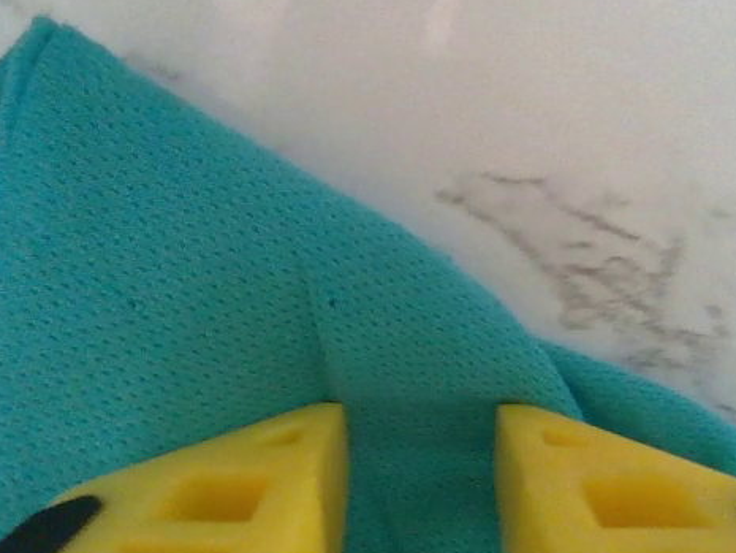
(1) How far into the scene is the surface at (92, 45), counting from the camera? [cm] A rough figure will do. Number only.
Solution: 8
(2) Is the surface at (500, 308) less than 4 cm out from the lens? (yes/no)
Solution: no
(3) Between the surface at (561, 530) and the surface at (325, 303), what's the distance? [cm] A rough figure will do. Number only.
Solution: 4
